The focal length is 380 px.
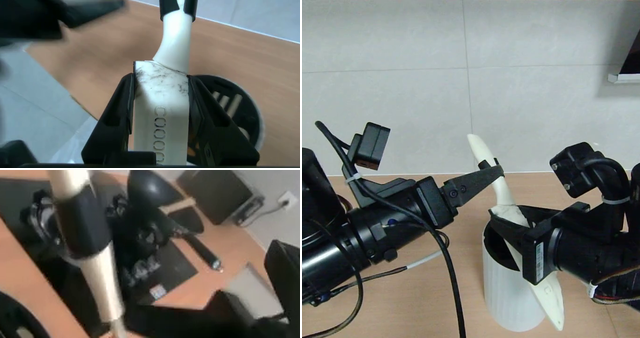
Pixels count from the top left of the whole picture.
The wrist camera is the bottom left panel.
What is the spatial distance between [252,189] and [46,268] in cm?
131.0

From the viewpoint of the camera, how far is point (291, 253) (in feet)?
0.43

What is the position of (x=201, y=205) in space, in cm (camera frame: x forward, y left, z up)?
(181.6, -23.0, 22.3)

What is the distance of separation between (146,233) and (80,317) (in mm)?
406

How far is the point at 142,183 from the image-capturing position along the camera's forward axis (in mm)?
1064

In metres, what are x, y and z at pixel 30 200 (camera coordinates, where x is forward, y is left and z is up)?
(0.742, 0.239, 0.107)

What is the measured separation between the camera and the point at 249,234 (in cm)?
205.2

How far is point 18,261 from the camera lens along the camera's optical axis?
608 mm

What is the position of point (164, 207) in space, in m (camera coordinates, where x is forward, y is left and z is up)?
(1.062, -0.035, 0.126)

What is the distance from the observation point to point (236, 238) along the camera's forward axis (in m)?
1.83

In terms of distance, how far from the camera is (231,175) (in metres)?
1.75

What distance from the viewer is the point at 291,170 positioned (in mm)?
1958

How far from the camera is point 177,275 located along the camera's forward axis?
108.0 cm

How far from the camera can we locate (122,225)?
0.96 metres

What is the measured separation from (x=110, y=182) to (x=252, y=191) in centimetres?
84.4
